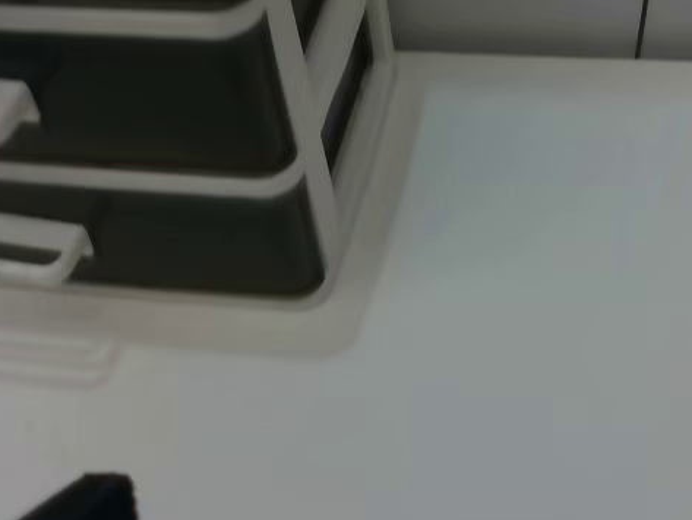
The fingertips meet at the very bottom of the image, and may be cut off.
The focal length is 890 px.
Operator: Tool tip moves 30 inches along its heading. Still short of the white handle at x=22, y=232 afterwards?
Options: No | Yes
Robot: No
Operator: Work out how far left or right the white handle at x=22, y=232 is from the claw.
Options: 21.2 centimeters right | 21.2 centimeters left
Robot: 21.2 centimeters left
